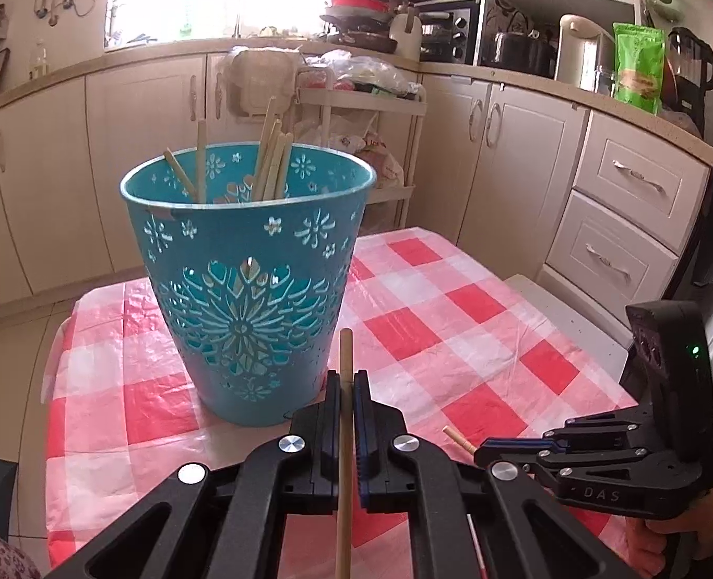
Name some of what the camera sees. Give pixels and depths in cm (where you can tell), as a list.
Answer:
- teal cut-out basket (247, 294): 12.4 cm
- wooden chopstick (344, 482)

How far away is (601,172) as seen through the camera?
1.861ft

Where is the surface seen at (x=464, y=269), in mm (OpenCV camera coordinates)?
(141, -27, 405)

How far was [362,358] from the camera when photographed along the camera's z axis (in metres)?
0.266

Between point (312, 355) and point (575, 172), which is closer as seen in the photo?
point (312, 355)

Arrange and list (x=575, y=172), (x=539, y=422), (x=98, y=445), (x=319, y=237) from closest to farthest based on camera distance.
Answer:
(x=319, y=237) → (x=98, y=445) → (x=539, y=422) → (x=575, y=172)

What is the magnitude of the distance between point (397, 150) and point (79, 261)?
1.189m

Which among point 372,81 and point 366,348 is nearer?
point 366,348

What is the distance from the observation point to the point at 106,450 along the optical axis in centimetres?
14.8

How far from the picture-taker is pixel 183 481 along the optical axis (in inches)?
2.27

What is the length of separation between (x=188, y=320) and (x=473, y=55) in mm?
1326

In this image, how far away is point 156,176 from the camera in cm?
15.1

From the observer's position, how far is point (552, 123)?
644mm

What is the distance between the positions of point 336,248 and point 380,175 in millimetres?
928

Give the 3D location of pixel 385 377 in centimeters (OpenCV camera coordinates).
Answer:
(2.4, 7.0, 25.0)

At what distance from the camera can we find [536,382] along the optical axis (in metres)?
0.258

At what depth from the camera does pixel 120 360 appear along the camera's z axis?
0.213 m

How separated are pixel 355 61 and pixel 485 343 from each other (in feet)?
2.475
